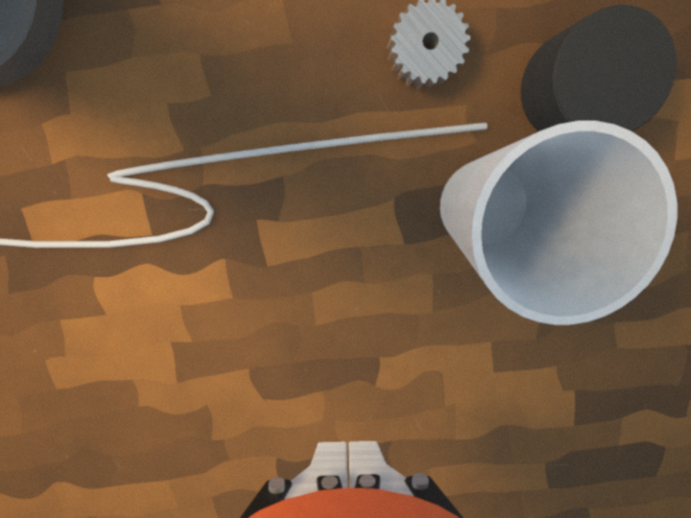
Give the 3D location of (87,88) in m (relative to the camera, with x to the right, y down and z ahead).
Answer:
(-0.127, -0.084, 0.206)

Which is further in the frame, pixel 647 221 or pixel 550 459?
pixel 550 459

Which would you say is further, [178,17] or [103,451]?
[103,451]

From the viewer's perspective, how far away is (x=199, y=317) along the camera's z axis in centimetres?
23.2

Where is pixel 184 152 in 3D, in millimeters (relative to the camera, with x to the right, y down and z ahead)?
(-82, -55, 213)

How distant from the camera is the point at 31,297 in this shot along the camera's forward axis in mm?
228

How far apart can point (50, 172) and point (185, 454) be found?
0.175 metres

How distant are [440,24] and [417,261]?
0.373 ft

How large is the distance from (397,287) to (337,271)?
3.4cm

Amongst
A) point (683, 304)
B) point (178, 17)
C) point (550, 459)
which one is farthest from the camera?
point (550, 459)

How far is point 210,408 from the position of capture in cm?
24.4

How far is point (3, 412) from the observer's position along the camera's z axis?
243mm

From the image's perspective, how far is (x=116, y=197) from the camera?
0.217m

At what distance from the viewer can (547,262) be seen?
18.2cm

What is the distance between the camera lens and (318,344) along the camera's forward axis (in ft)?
0.776

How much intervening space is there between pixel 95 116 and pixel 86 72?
0.021 meters

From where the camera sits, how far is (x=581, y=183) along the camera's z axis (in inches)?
6.73
